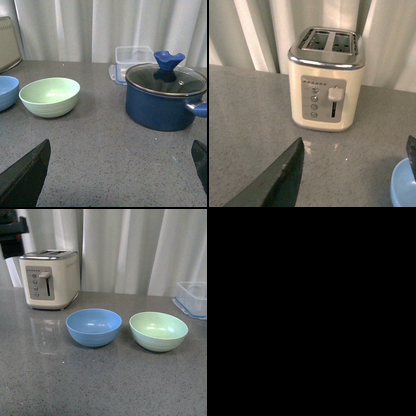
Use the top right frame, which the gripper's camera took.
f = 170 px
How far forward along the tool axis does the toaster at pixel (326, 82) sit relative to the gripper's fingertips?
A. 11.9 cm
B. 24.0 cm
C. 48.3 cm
B

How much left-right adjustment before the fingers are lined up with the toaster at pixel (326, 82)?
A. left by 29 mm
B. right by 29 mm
A

